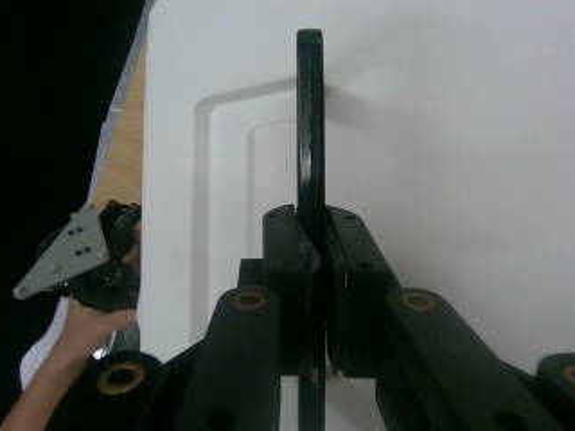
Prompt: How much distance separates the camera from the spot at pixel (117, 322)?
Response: 35.6 centimeters

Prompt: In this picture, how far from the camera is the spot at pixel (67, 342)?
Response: 38.4 centimeters

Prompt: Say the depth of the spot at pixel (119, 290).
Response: 34.7 centimeters

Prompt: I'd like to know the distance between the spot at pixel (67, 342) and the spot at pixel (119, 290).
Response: 10.1 centimeters

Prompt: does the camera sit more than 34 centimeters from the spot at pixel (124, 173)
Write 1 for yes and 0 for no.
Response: 1

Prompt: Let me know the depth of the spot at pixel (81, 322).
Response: 37.2 centimeters

